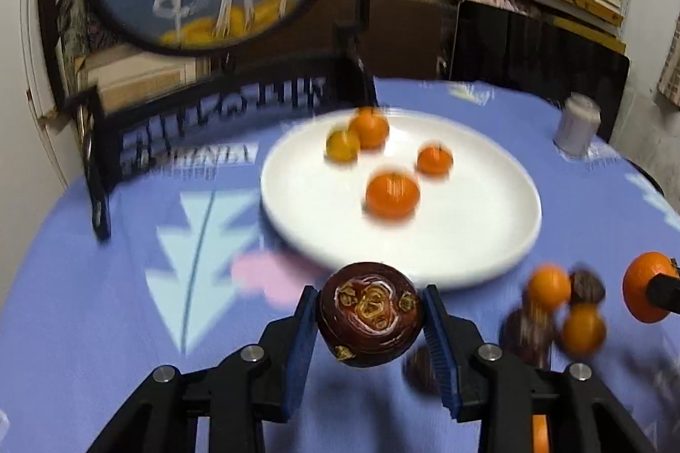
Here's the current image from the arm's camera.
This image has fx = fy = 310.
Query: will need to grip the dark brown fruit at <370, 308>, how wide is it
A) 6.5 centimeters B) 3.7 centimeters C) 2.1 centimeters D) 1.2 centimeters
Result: B) 3.7 centimeters
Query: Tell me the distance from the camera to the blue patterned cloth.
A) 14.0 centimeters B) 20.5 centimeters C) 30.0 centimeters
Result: B) 20.5 centimeters
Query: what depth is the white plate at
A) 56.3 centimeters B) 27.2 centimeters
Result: B) 27.2 centimeters
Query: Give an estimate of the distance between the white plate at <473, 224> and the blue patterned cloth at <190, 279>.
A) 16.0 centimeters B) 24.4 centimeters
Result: B) 24.4 centimeters
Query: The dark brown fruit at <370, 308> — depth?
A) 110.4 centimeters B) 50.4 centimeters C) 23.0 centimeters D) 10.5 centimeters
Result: D) 10.5 centimeters
